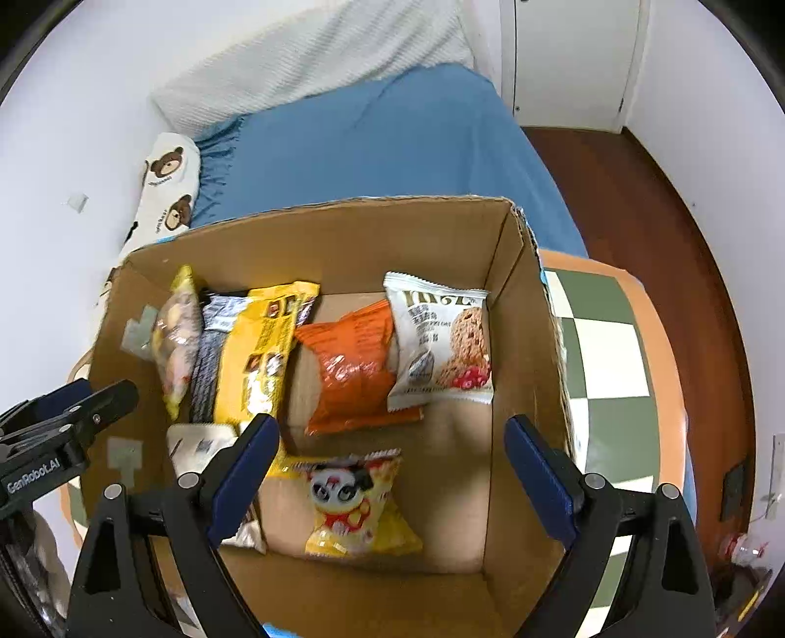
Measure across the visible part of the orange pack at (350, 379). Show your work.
Physical size ~ 8.0 cm
Endpoints: (335, 321), (364, 427)
Size in the image = sqrt((364 - 335)**2 + (427 - 321)**2) = 110 px
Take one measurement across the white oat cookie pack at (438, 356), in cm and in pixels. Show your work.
Physical size ~ 8.3 cm
Endpoints: (436, 284), (440, 400)
Size in the image = sqrt((440 - 436)**2 + (400 - 284)**2) = 116 px
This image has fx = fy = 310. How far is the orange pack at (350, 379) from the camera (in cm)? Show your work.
Depth = focal length * physical size / size in the image = 310 * 8.0 / 110 = 22.5 cm
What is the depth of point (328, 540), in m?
0.174
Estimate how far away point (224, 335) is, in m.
0.229
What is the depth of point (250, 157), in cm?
92.5
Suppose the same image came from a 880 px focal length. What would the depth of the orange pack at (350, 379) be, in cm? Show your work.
Depth = focal length * physical size / size in the image = 880 * 8.0 / 110 = 64.0 cm
